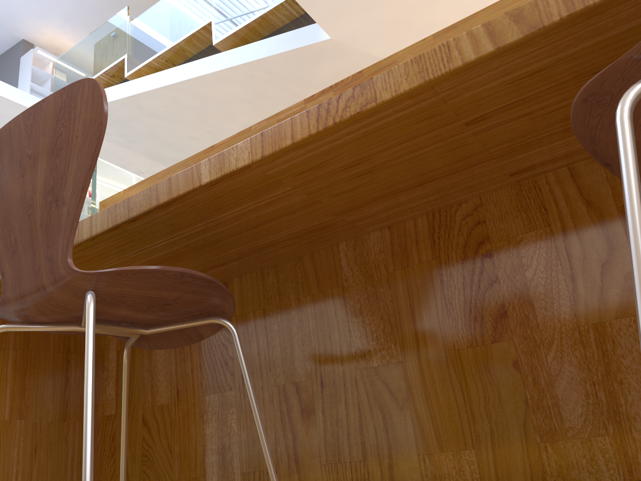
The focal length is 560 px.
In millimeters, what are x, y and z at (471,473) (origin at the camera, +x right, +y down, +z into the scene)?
(283, 437, 1040)

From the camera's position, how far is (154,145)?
8354 millimetres

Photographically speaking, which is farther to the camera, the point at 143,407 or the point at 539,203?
the point at 143,407

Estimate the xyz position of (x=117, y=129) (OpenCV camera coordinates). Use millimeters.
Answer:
(-2874, -1568, 7878)

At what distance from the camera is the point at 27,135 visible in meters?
0.90

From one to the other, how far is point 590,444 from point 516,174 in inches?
19.6

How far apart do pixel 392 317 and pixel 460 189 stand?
0.31 metres

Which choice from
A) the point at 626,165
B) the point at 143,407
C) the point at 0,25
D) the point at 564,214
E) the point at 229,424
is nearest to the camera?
the point at 626,165

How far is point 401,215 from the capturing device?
1207 mm

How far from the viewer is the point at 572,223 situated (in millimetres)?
1042

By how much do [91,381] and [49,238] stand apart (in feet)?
0.87

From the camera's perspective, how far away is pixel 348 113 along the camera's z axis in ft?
2.70

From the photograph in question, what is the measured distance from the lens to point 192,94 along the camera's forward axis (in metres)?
6.53

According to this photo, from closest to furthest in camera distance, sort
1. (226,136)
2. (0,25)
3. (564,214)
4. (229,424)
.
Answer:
(564,214) → (229,424) → (226,136) → (0,25)

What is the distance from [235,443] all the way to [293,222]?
593 mm

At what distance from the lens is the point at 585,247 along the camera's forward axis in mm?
1020

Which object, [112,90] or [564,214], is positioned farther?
[112,90]

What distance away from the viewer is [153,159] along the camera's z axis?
899 cm

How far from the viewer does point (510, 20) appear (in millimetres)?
710

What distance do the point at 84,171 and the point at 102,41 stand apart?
24.6 feet

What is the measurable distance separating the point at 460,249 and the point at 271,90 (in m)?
5.40

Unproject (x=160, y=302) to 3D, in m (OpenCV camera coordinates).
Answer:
(-0.26, 0.10, 0.90)

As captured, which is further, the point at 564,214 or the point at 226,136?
the point at 226,136
